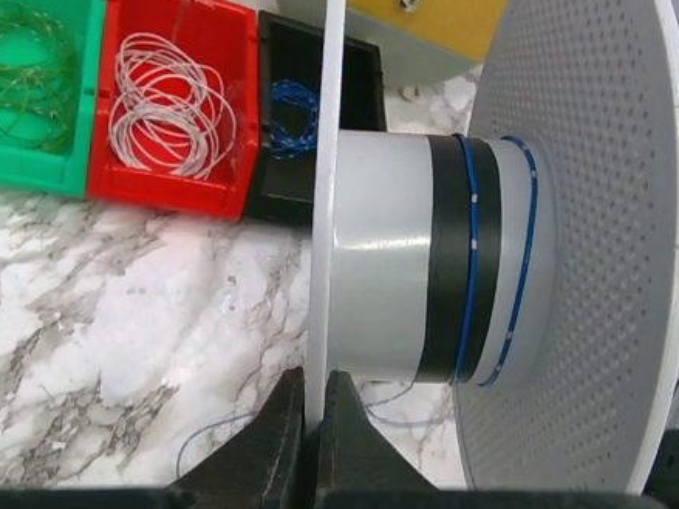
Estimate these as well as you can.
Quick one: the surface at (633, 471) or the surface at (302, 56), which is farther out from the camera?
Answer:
surface at (302, 56)
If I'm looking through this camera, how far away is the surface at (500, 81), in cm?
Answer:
20.1
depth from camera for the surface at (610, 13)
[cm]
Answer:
13.9
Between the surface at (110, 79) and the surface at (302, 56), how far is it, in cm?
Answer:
19.6
